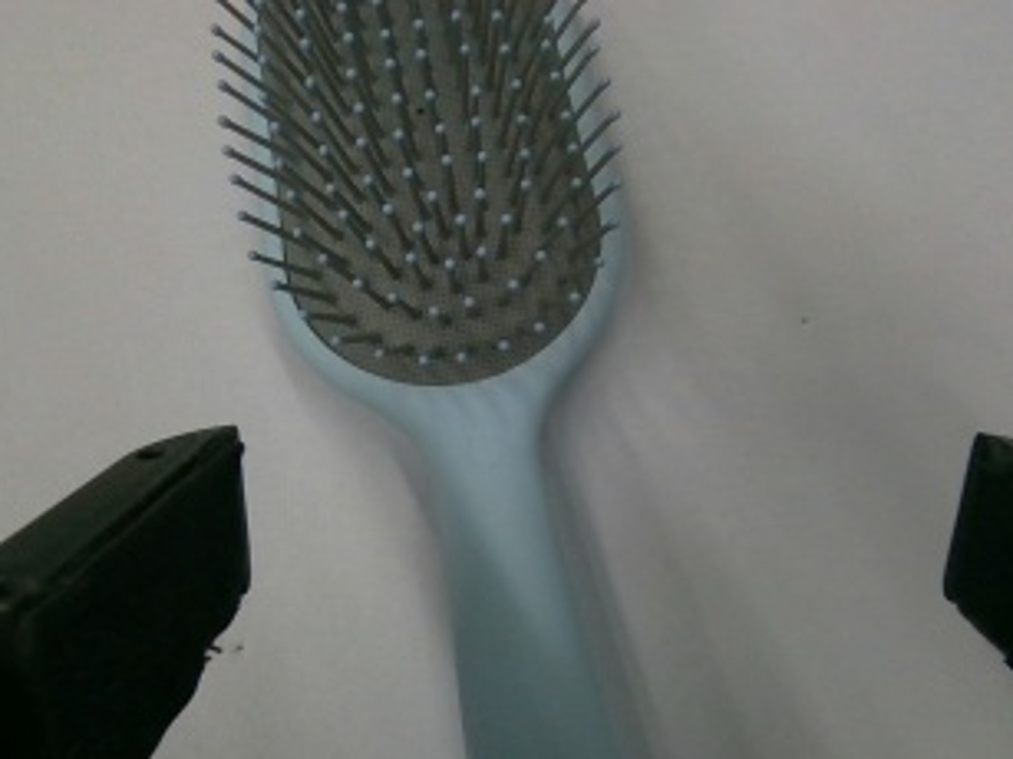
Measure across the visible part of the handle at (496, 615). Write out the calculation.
Physical span ≈ 2.4 cm
Endpoints: (452, 623), (573, 603)
Apparent span = √((573 - 452)² + (623 - 603)²) = 123 px
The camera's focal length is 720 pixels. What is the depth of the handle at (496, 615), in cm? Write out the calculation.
Distance = focal length · physical span / apparent span = 720 · 2.4 / 123 = 14.0 cm
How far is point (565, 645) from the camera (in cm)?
13.7
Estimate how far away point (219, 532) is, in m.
0.082
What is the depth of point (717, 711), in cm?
14.0
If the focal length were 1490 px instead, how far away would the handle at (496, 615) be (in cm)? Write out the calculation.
Distance = focal length · physical span / apparent span = 1490 · 2.4 / 123 = 29.1 cm
